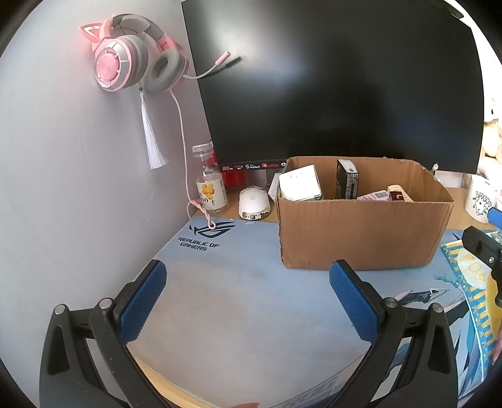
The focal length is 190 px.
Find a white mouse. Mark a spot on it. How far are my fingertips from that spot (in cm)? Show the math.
Where the fingertips would meet: pixel (248, 256), depth ≈ 13.1 cm
White mouse: pixel (253, 199), depth ≈ 37.4 cm
Forward = object depth − fingertip depth = 37.4 − 13.1 = 24.3 cm
Right of the fingertips ≈ 1.0 cm
Down from the fingertips ≈ -4.8 cm
Total distance = √(forward² + right² + down²) = √(24.3² + 1.0² + (-4.8)²) = 24.8 cm
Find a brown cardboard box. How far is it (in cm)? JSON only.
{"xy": [368, 234], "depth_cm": 17.8}
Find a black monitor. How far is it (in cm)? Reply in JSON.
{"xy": [319, 77], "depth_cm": 23.2}
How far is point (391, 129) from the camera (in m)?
0.240
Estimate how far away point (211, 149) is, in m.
0.351
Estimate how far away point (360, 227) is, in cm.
17.7
